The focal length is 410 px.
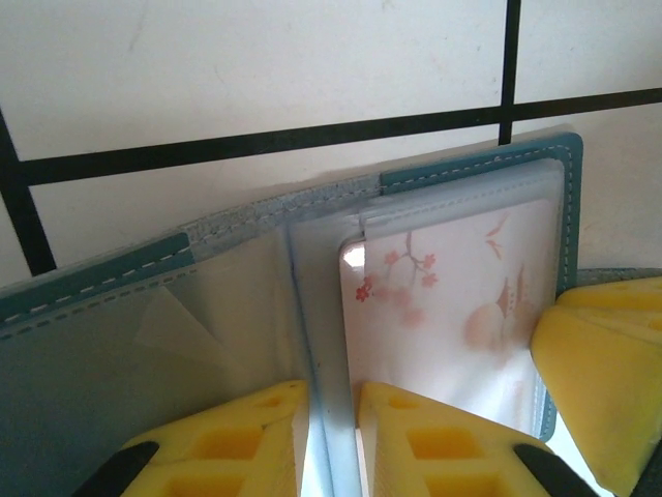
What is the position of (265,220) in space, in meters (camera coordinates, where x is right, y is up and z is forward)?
(-0.012, 0.006, 0.078)

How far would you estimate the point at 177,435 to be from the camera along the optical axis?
6.6cm

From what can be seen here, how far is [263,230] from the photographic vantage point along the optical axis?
3.08 inches

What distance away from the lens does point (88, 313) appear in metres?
0.07

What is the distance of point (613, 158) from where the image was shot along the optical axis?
11.5 cm

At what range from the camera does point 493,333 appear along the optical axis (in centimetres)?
10.4

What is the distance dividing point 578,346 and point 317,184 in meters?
0.07

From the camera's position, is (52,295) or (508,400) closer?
(52,295)

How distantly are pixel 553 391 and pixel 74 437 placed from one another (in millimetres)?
104

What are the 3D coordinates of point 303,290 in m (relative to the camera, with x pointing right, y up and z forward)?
(-0.005, -0.008, 0.083)

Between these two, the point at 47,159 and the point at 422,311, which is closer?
the point at 47,159

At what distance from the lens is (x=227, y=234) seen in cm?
7.6

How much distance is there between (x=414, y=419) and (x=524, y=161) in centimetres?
6.7

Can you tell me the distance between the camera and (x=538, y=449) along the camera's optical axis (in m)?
0.06

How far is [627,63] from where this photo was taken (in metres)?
0.10

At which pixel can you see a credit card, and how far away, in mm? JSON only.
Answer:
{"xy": [445, 300], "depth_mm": 94}

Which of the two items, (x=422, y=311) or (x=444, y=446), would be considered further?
(x=422, y=311)

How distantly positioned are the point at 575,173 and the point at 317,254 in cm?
7.5

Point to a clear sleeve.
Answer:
(316, 342)
